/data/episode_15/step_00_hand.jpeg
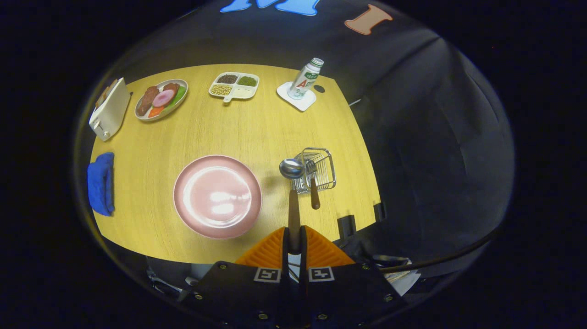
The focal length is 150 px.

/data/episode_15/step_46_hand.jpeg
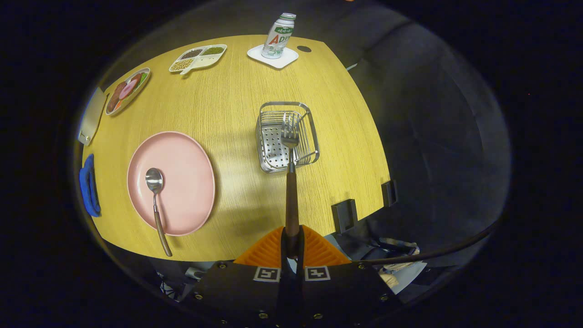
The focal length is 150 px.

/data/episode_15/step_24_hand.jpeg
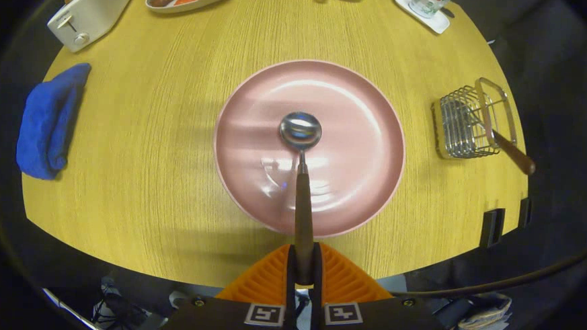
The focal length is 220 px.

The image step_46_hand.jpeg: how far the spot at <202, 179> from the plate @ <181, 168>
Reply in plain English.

roughly 5.1 centimetres

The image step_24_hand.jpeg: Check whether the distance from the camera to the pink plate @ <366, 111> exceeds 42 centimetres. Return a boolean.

false

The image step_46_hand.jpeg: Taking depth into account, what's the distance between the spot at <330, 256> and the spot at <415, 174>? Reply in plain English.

Looks like 73.7 centimetres.

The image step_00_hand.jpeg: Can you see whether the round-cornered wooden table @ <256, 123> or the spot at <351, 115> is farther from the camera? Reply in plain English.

It would be the spot at <351, 115>.

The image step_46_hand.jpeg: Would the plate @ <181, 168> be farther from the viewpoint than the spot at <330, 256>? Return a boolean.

true

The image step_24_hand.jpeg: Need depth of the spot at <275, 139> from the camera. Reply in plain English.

Around 22.7 centimetres.

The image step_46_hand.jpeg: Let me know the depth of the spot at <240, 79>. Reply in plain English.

27.8 centimetres from the camera.

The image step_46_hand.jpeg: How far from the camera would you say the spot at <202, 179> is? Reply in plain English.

21.6 centimetres or so.

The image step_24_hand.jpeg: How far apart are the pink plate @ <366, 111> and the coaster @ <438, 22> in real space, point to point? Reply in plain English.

About 39.9 centimetres, straight-line.

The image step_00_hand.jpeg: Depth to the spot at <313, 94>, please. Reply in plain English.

53.5 centimetres.

